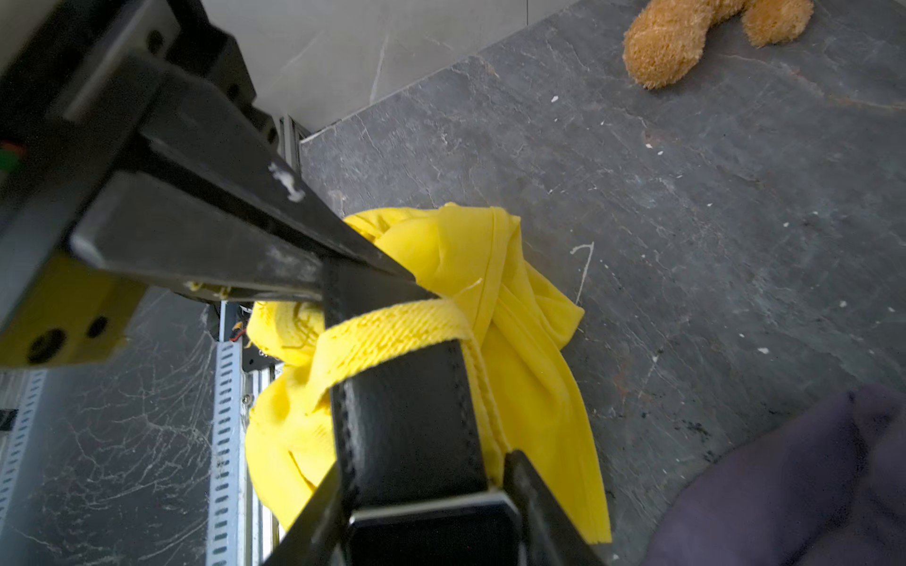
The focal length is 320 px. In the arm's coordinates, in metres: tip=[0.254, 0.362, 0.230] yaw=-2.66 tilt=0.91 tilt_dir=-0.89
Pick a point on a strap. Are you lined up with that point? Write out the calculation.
Strap: pixel (404, 415)
Where the gripper would land if lowered vertically: (438, 464)
Error right in the image ≈ -0.001 m
Error up in the image ≈ 0.011 m
Image right, in the arm's axes = (cos(yaw), sin(yaw)) = (cos(-2.66), sin(-2.66)) = (-0.886, -0.463)
Image up, in the arm's axes = (-sin(yaw), cos(yaw)) = (0.463, -0.886)
Move = error right × image right + error up × image up = -0.001 × (-0.886, -0.463) + 0.011 × (0.463, -0.886) = (0.006, -0.009) m
New position = tip + move = (0.254, 0.362) + (0.006, -0.009) = (0.260, 0.353) m
Distance to move = √(0.006² + (-0.009)²) = 0.011 m
Lined up (within 0.02 m)? 0.011 < 0.02, so yes
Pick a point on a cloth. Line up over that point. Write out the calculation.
Cloth: pixel (501, 307)
Where the gripper would land if lowered vertically: (438, 464)
Error right in the image ≈ 0.014 m
Error up in the image ≈ 0.108 m
Image right, in the arm's axes = (cos(yaw), sin(yaw)) = (cos(-2.66), sin(-2.66)) = (-0.886, -0.463)
Image up, in the arm's axes = (-sin(yaw), cos(yaw)) = (0.463, -0.886)
Move = error right × image right + error up × image up = 0.014 × (-0.886, -0.463) + 0.108 × (0.463, -0.886) = (0.038, -0.102) m
New position = tip + move = (0.254, 0.362) + (0.038, -0.102) = (0.292, 0.260) m
Distance to move = √(0.038² + (-0.102)²) = 0.109 m
Lined up already (within 0.02 m)? 0.109 ≥ 0.02, so no
